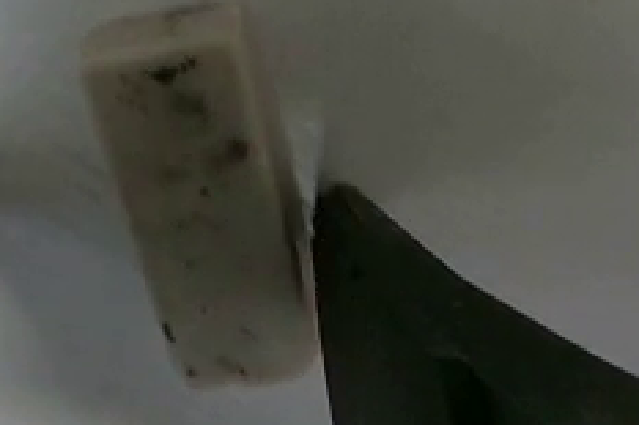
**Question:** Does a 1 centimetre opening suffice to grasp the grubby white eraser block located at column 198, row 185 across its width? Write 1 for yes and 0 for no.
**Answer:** 0

